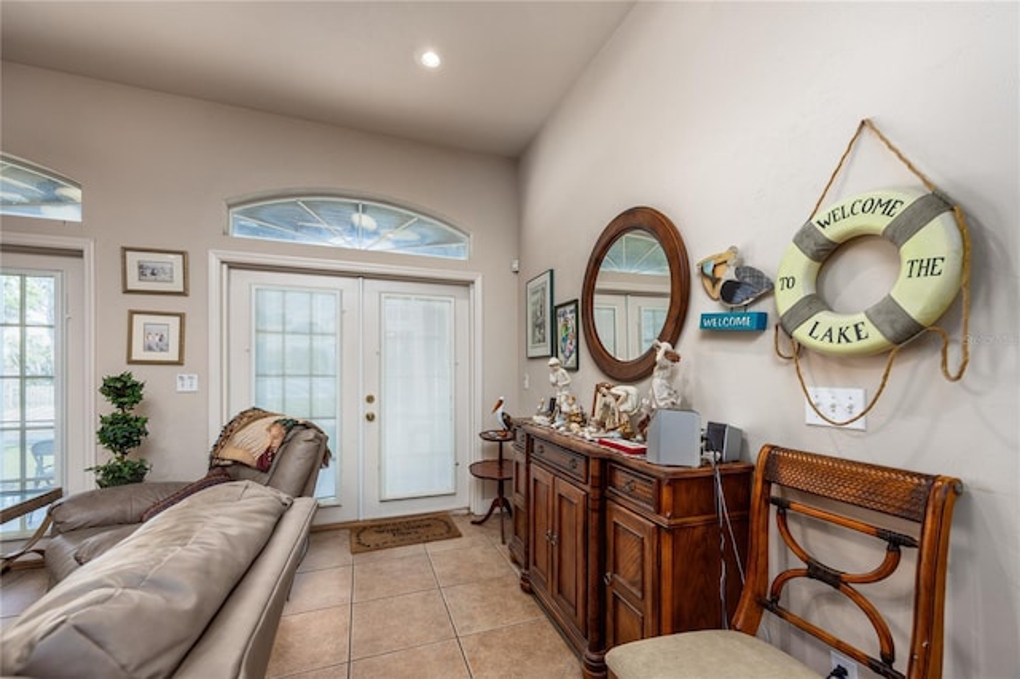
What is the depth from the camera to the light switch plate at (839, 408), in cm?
124.2
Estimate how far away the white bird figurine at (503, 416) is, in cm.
335.2
